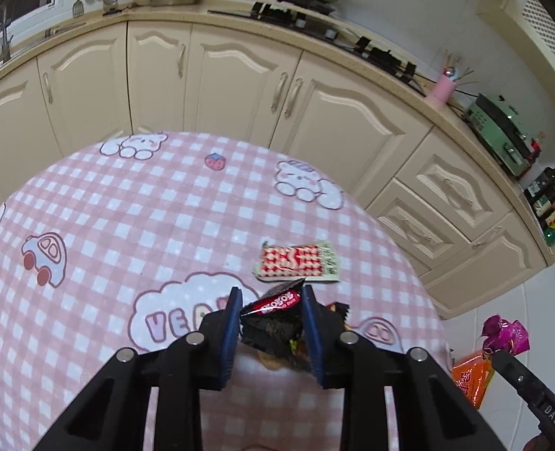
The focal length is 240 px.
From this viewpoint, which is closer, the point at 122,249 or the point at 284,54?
the point at 122,249

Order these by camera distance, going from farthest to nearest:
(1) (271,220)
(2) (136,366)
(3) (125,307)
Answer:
(1) (271,220)
(3) (125,307)
(2) (136,366)

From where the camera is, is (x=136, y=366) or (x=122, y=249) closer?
(x=136, y=366)

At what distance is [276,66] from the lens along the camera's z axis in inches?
22.52

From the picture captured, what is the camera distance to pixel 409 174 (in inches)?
24.46

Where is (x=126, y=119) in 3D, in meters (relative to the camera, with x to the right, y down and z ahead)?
(-0.795, -0.578, 0.974)

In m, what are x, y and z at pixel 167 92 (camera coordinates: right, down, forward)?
(-0.448, -0.556, 0.783)

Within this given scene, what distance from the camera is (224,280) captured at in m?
0.17

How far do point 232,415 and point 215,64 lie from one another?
2.805 ft

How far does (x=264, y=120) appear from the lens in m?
0.73

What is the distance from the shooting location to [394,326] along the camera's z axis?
18.3 centimetres

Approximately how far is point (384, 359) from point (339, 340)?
0.02 metres

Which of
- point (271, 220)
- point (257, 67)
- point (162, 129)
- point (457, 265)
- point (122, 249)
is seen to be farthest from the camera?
point (162, 129)

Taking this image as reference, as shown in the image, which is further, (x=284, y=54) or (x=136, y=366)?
(x=284, y=54)

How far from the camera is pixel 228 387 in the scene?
0.13m

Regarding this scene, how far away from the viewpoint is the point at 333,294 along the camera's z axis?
18.6 centimetres

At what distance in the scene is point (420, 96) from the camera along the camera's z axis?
48.9 centimetres

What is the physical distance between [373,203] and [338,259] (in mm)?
629

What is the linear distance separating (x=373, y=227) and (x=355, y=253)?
4.9 cm

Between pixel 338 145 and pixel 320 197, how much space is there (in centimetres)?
50.6

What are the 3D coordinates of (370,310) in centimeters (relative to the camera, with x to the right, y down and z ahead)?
(8.2, 7.4, 18.6)

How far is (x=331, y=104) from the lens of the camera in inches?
23.35

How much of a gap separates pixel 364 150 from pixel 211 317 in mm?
678
